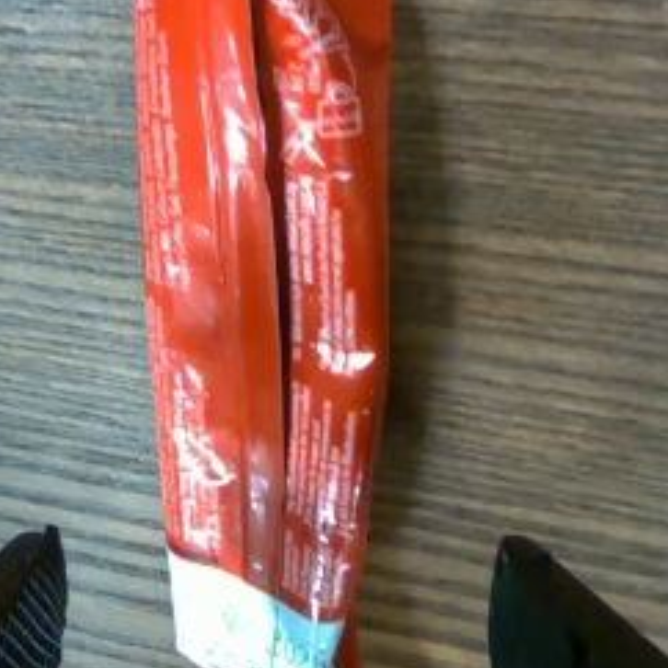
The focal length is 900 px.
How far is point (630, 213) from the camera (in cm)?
9.5
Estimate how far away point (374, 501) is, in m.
0.118
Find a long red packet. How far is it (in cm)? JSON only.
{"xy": [263, 59], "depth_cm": 8.7}
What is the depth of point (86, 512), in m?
0.134
